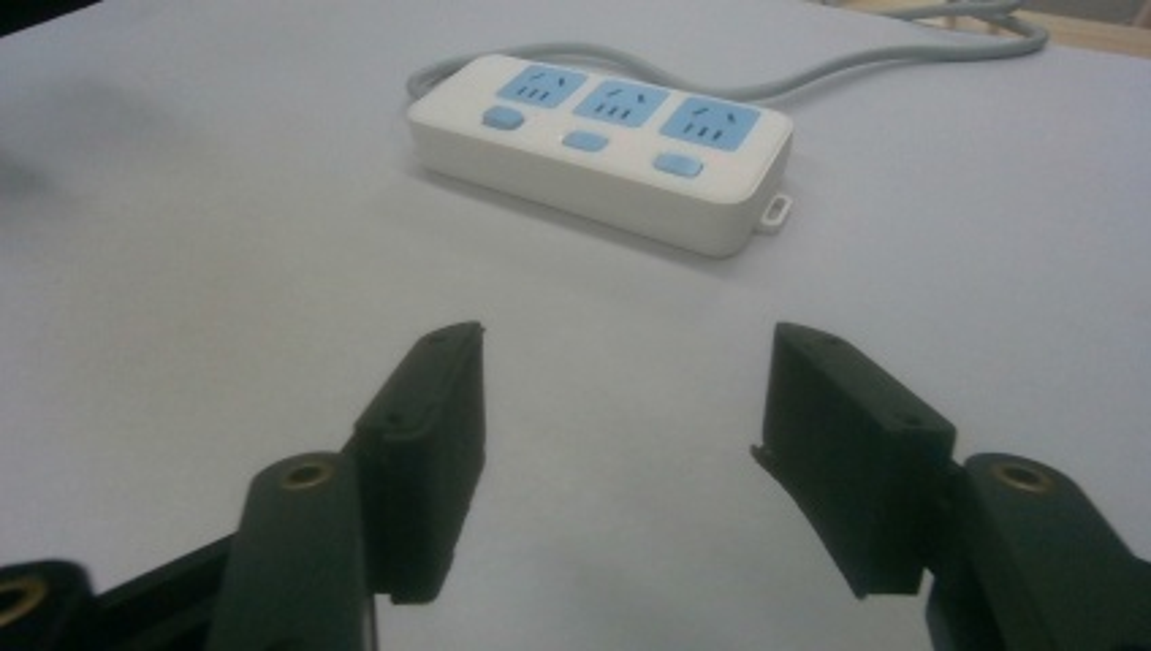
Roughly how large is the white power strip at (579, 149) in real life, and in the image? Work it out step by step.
Physical size: about 16.7 cm
Edge pixels: (408, 114), (777, 190)
Apparent size = sqrt((777 - 408)^2 + (190 - 114)^2) = 377 px
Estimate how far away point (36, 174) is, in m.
0.314
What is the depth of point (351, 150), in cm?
30.6
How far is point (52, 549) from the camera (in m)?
0.178
